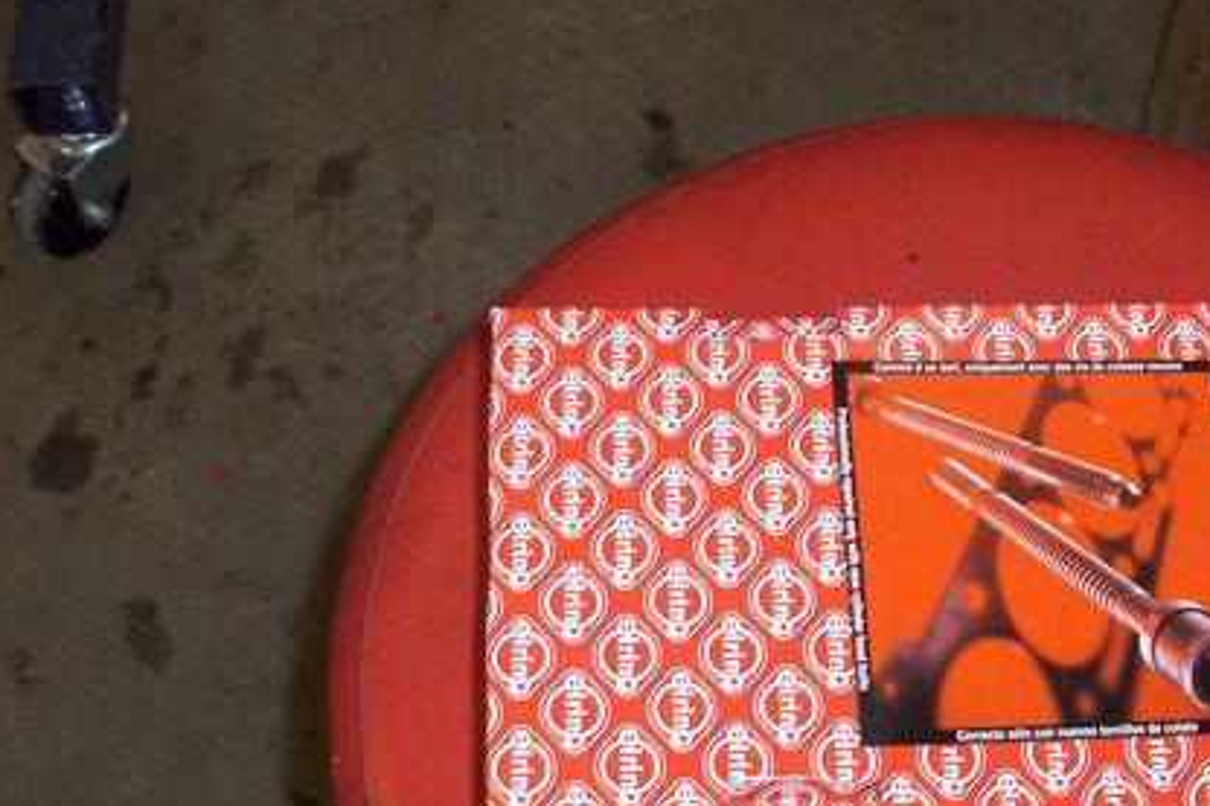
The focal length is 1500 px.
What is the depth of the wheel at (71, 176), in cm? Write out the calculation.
Edges: (124, 112), (41, 252)
Actual size ≈ 9.7 cm
Size in pixels = sqrt((124 - 41)^2 + (252 - 112)^2) = 163 px
Depth = focal length * actual size / size in pixels = 1500 * 9.7 / 163 = 89.3 cm
